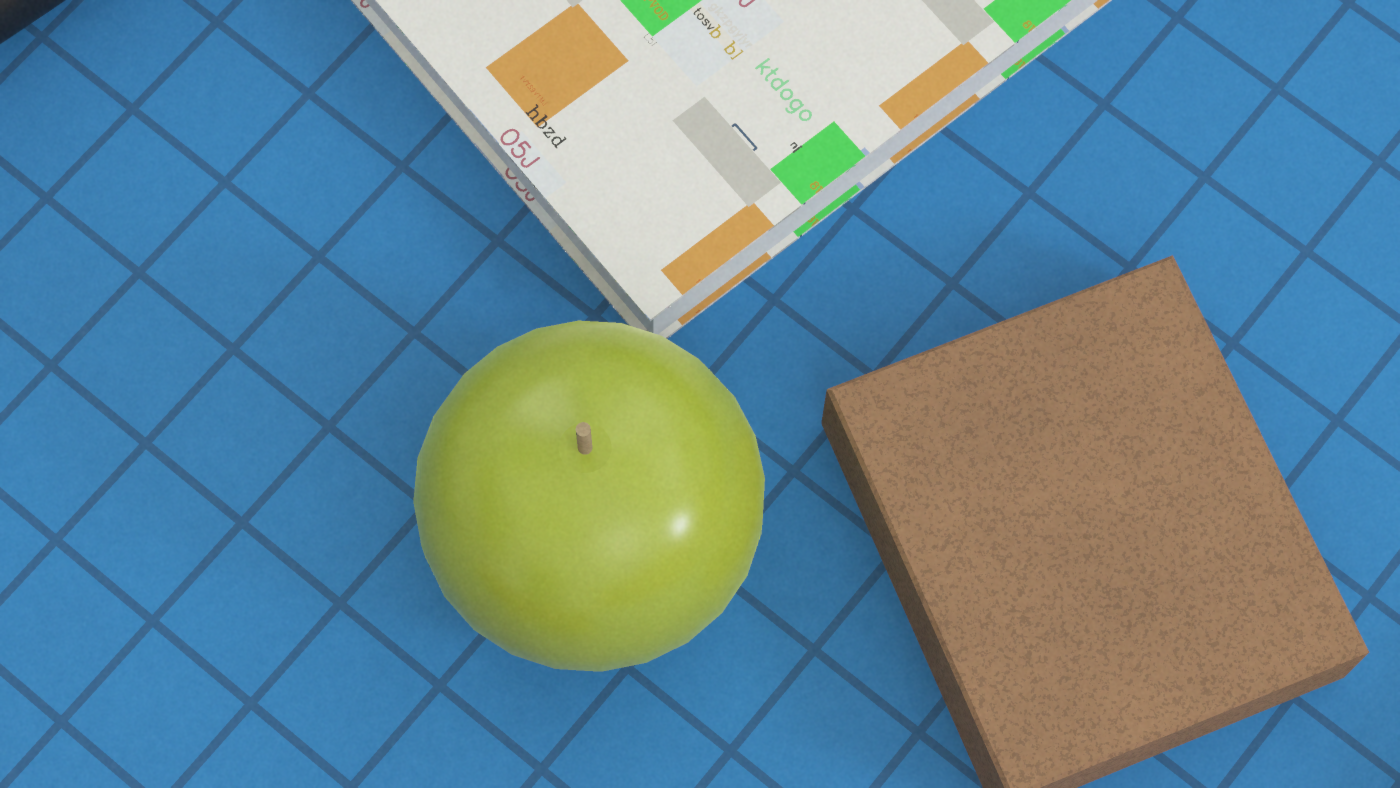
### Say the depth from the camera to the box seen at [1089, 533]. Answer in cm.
51.2 cm

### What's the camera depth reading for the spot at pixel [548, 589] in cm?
48.0 cm

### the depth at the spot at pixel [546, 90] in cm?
54.4 cm

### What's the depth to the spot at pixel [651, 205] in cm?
53.6 cm

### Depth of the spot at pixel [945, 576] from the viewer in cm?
50.9 cm

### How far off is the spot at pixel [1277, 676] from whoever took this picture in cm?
50.4 cm

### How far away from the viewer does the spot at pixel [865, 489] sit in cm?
52.1 cm

